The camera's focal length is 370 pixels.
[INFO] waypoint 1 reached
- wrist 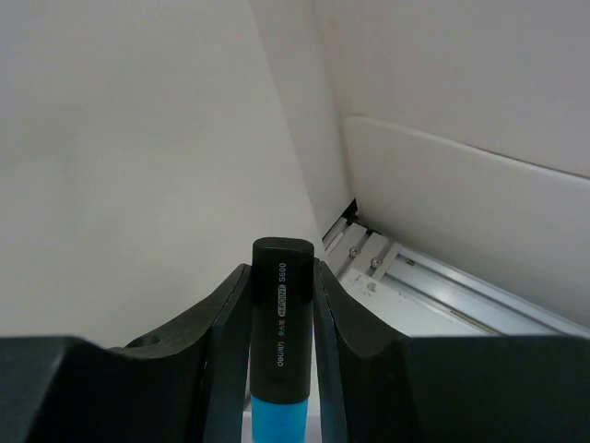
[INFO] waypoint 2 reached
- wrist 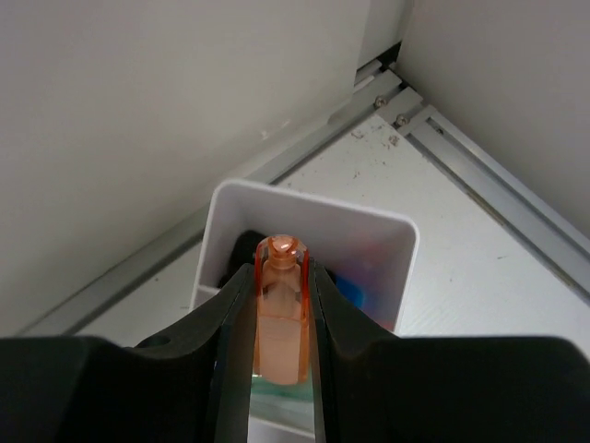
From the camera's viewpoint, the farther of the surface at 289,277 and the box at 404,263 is the box at 404,263.
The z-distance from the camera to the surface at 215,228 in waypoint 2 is 17.5 centimeters.
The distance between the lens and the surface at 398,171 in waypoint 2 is 32.7 centimeters.
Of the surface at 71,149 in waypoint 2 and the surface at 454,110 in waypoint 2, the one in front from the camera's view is the surface at 71,149 in waypoint 2.
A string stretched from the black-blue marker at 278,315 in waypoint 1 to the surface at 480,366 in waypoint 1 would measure 10.0 centimeters.
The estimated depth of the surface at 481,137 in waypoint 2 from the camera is 35.4 centimeters.
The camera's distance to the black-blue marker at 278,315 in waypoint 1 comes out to 12.8 centimeters.
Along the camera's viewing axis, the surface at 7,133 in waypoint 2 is 16.1 centimeters out.
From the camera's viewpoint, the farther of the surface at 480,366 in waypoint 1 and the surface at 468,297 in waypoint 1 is the surface at 468,297 in waypoint 1.
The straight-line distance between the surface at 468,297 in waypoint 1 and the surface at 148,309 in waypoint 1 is 30.9 centimeters.
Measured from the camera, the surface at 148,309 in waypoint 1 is 24.5 centimeters away.
